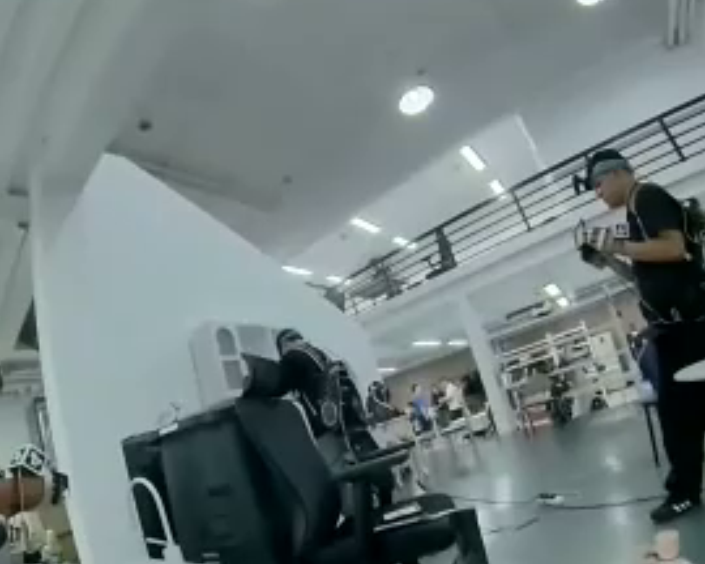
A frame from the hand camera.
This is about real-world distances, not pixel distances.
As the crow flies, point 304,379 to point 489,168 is 6.81m.
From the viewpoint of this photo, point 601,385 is 5.27m away.
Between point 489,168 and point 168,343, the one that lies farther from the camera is point 489,168.
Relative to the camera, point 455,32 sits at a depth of 5.36m.
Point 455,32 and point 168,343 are 5.54m apart.
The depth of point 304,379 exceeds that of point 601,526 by 0.81m.
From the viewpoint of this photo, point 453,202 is 8.02m away.
